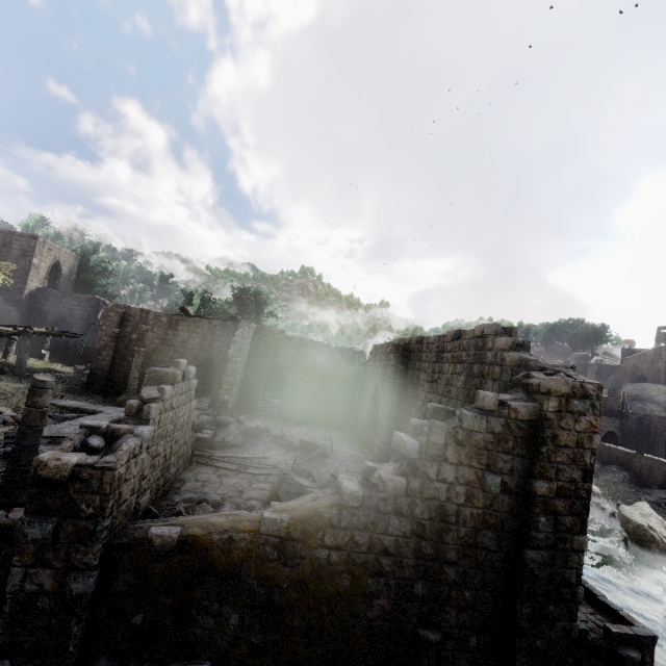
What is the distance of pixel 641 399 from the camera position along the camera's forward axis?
6109cm

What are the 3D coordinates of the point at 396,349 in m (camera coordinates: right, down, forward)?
(3.31, 0.83, 17.23)

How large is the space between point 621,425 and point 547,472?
153 feet

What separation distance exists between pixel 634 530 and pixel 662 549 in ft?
5.32

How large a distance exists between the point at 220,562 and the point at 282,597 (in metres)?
1.43

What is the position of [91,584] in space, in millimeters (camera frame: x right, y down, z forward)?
(-4240, 4404, 5836)

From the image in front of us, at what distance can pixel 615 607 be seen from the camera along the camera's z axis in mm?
8328

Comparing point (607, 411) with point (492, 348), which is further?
point (607, 411)

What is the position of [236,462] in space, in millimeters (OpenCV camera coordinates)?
(-4097, 5514, 14172)

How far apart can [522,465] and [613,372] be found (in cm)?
8627

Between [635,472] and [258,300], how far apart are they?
162 feet

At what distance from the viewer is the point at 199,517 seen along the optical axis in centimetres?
693

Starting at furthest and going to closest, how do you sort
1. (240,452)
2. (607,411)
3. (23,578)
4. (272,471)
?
(607,411) → (240,452) → (272,471) → (23,578)

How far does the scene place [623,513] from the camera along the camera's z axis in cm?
2333

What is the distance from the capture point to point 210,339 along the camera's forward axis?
2580 centimetres

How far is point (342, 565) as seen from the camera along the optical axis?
6832 millimetres

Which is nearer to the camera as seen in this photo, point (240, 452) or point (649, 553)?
point (240, 452)

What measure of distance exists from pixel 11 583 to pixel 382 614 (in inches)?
267

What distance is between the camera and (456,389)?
11617 millimetres

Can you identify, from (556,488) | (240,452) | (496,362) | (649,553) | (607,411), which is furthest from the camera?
(607,411)

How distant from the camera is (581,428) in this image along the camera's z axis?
7.29 m

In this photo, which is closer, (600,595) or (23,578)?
(23,578)

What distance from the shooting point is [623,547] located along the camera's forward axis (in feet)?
80.0
